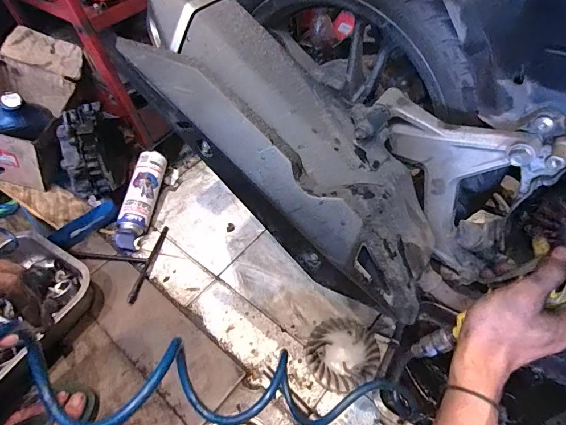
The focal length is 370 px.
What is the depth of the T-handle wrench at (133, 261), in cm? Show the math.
Opposite edges: (70, 253), (168, 228)
Real span parallel to the image plane ≈ 21.6 cm
Span in the image = √((168 - 70)² + (253 - 228)²) = 101 px
Depth = focal length · real span / span in the image = 370 · 21.6 / 101 = 79.1 cm
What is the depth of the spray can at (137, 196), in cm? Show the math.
Opposite edges: (157, 151), (123, 251)
Real span parallel to the image plane ≈ 24.2 cm
Span in the image = √((157 - 123)² + (251 - 151)²) = 106 px
Depth = focal length · real span / span in the image = 370 · 24.2 / 106 = 84.5 cm
